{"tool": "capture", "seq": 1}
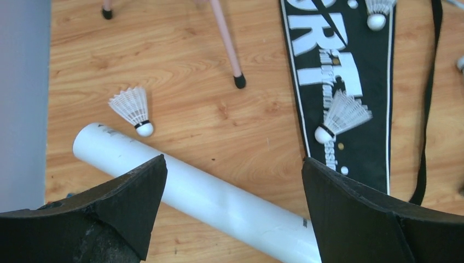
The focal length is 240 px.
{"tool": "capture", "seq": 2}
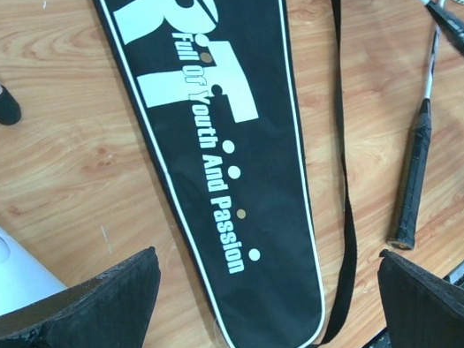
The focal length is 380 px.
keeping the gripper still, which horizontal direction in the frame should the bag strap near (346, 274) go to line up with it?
left
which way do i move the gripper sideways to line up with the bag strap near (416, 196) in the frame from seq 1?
right
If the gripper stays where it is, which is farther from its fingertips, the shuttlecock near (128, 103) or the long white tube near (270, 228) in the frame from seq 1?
shuttlecock
